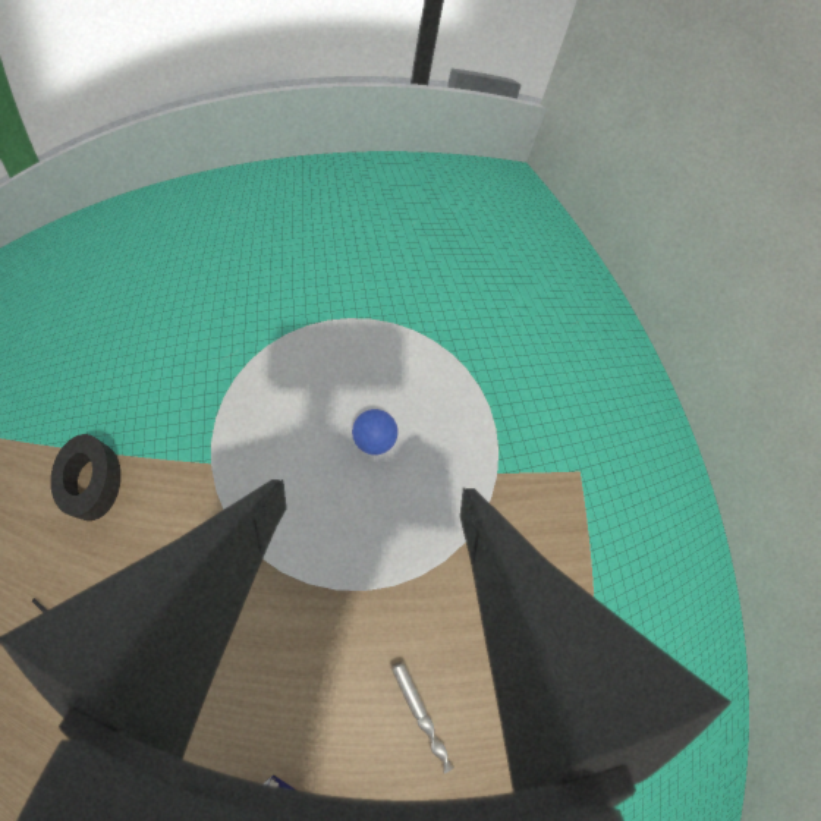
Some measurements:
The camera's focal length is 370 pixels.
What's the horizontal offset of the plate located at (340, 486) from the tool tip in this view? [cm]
Left: 2.9 centimeters.
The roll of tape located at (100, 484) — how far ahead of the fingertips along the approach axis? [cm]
5.2 centimeters.
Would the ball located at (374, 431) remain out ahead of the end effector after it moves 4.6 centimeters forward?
Yes.
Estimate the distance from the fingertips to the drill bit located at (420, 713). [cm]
15.2 centimeters.
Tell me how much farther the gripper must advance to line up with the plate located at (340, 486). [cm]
9.1 centimeters.
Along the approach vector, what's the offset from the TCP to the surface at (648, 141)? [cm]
19.9 centimeters.
